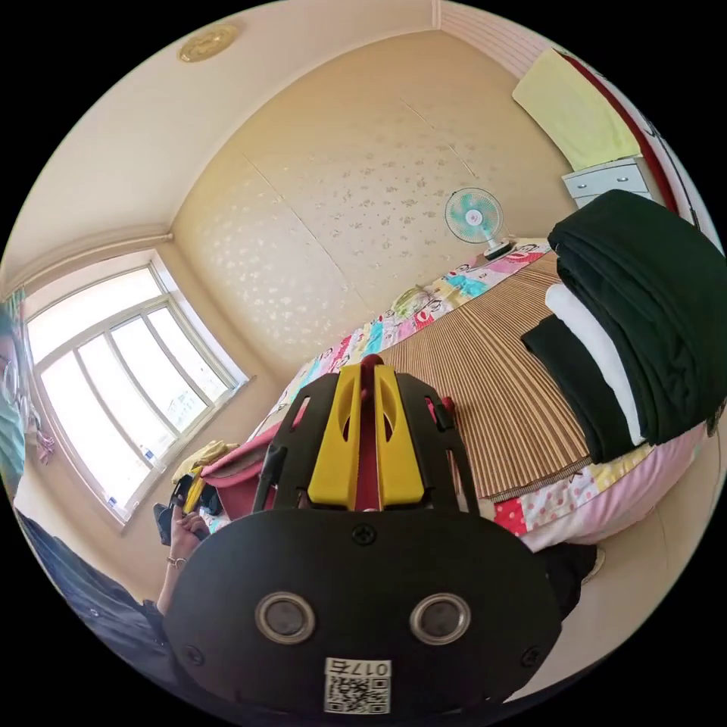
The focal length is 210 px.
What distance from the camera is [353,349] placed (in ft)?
5.43

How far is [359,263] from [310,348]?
107.4 centimetres

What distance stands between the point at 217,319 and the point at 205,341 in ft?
1.08

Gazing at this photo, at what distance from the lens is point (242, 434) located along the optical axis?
1.87 m

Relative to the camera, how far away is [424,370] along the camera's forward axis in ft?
2.48

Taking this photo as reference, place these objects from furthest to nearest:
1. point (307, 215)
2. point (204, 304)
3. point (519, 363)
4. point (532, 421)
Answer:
1. point (204, 304)
2. point (307, 215)
3. point (519, 363)
4. point (532, 421)

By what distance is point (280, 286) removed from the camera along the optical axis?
2.05 meters

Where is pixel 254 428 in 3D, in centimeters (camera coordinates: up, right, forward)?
(-61.2, -112.9, 200.1)

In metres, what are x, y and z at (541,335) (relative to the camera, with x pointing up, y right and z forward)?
(0.080, 0.424, 0.392)

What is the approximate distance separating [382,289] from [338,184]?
108.6 centimetres

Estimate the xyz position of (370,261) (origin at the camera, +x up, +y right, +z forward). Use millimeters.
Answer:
(977, 78, 1780)

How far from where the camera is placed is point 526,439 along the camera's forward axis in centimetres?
30.6

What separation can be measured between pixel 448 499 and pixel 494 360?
1.966 feet

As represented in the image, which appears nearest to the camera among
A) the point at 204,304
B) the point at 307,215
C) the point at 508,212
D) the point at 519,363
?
the point at 519,363

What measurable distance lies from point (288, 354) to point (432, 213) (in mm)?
2124

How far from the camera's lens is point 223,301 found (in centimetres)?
225.6

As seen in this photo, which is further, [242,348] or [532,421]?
[242,348]

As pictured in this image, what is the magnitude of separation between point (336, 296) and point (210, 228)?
6.063ft

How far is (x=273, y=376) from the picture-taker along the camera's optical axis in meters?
2.54

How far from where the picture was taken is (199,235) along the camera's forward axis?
1.87 m

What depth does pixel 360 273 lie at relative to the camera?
1852 mm

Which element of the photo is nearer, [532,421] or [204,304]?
[532,421]

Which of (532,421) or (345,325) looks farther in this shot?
(345,325)
